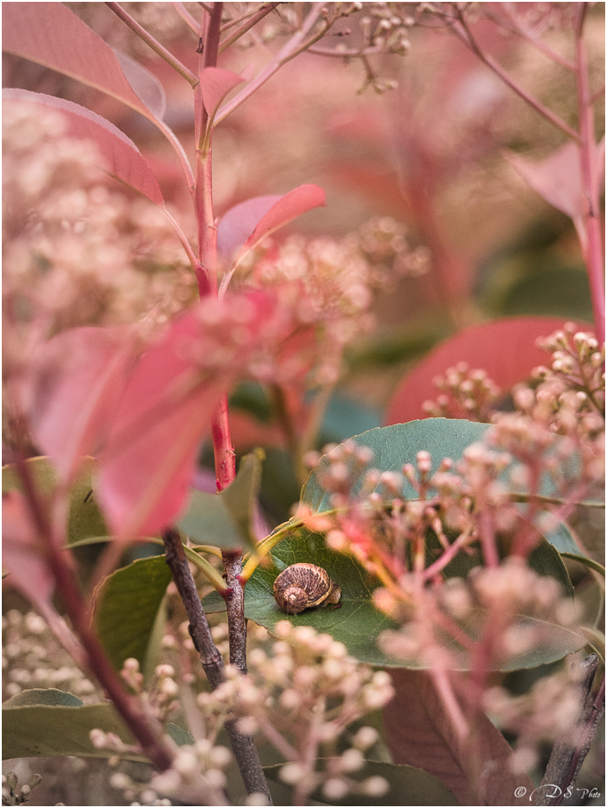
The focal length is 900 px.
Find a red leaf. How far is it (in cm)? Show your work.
Pixel: (158, 435)
Endpoints: (126, 537), (194, 310)
Size in pixels = sqrt((194 - 126)^2 + (537 - 310)^2) = 237 px
Real size: about 5.2 cm
Distance = focal length * real size / size in pixels = 900 * 5.2 / 237 = 19.7 cm
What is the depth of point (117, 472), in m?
0.198
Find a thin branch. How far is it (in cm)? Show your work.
Pixel: (211, 660)
Endpoints: (165, 532), (270, 803)
Size in pixels = sqrt((270 - 165)^2 + (803 - 532)^2) = 291 px
Real size: about 8.1 cm
Distance = focal length * real size / size in pixels = 900 * 8.1 / 291 = 25.1 cm
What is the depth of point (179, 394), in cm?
19.5
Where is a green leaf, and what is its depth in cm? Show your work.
Pixel: (325, 619)
Endpoints: (254, 573), (395, 627)
Size in pixels = sqrt((395 - 254)^2 + (627 - 573)^2) = 151 px
Real size: about 4.5 cm
Distance = focal length * real size / size in pixels = 900 * 4.5 / 151 = 26.8 cm
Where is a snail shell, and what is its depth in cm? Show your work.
Pixel: (304, 588)
Endpoints: (273, 590), (338, 586)
Size in pixels = sqrt((338 - 273)^2 + (590 - 586)^2) = 65 px
Real size: about 1.9 cm
Distance = focal length * real size / size in pixels = 900 * 1.9 / 65 = 26.3 cm
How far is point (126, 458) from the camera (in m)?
0.198
